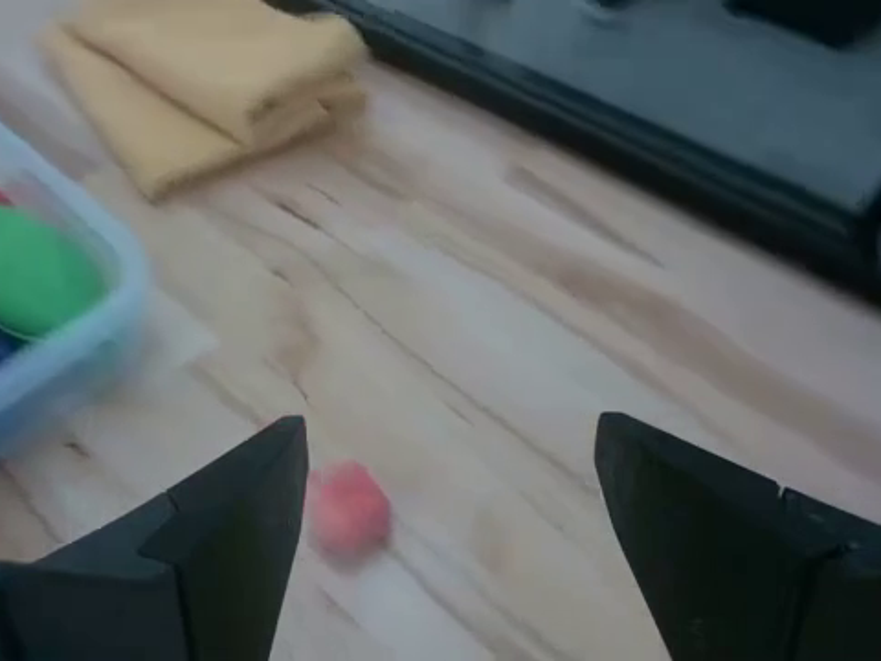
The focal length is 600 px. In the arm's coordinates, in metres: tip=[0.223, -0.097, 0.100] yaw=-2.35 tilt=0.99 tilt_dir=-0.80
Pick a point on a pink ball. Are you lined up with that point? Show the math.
Pink ball: at (349, 509)
Going straight down, the gripper lands at: (415, 595)
Error right in the picture ≈ -0.023 m
Error up in the picture ≈ 0.023 m
Picture right, in the arm's axes = (cos(yaw), sin(yaw)) = (cos(-2.35), sin(-2.35)) = (-0.703, -0.711)
Picture up, in the arm's axes = (-sin(yaw), cos(yaw)) = (0.711, -0.703)
Move = error right × picture right + error up × picture up = -0.023 × (-0.703, -0.711) + 0.023 × (0.711, -0.703) = (0.033, 0.000) m
Goal = tip + move = (0.223, -0.097) + (0.033, 0.000) = (0.256, -0.097) m
Distance to move = √(0.033² + 0.000²) = 0.033 m
Lined up (within 0.02 m)? 0.033 ≥ 0.02, so no
